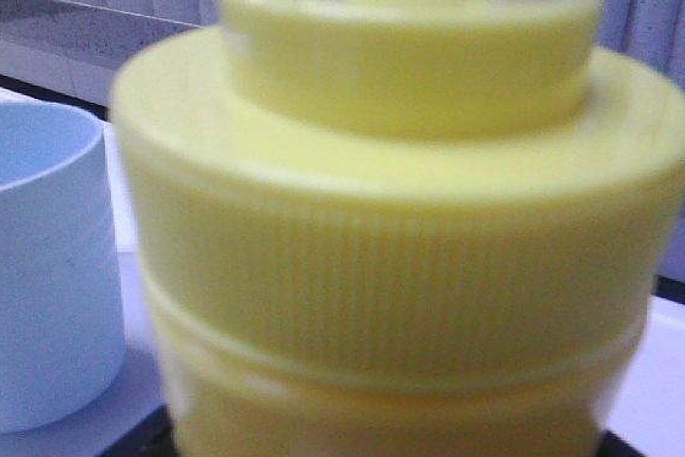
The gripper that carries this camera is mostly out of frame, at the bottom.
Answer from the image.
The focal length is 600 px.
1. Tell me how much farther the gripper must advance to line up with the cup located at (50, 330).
Approx. 5.4 cm.
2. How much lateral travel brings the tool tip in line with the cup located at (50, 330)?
Left by 9.0 cm.
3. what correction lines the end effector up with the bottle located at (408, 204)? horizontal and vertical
Right by 0.2 cm and up by 5.6 cm.
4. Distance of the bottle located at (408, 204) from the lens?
Approx. 6.3 cm.
